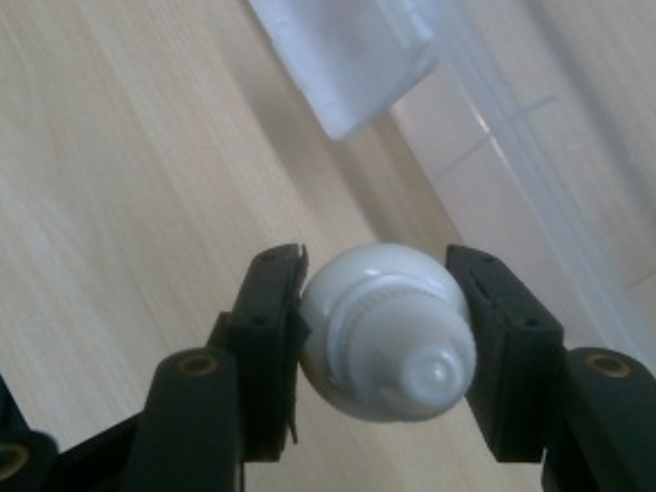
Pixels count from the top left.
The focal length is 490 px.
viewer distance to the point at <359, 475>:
9 inches
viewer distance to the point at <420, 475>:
9 inches
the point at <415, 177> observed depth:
9 inches
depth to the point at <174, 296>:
9 inches
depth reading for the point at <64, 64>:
9 inches
